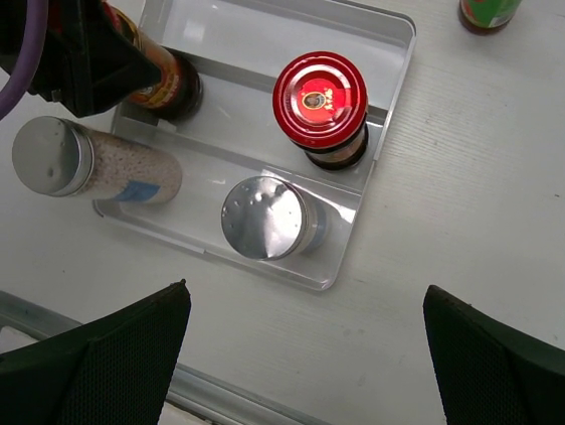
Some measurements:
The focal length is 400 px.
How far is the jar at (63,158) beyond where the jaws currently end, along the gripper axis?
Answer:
14.5 cm
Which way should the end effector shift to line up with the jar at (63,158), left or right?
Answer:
left
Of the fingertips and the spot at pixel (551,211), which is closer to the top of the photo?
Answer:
the spot at pixel (551,211)
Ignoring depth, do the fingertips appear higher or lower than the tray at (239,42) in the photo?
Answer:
lower
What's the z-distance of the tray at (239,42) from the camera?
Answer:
41.3 cm
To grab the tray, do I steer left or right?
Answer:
left
